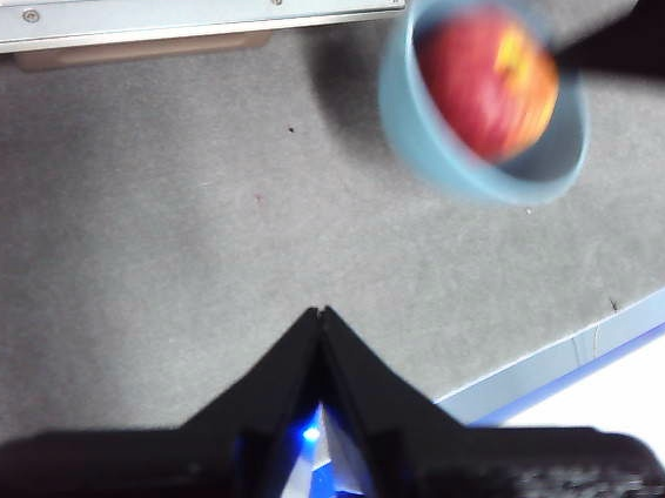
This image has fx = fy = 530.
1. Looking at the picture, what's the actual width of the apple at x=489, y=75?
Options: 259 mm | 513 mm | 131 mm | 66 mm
66 mm
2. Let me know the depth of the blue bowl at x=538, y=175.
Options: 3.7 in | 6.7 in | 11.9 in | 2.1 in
11.9 in
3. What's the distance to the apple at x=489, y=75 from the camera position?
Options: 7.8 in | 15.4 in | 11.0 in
11.0 in
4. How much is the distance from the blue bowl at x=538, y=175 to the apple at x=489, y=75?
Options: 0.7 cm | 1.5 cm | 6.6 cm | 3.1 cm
6.6 cm
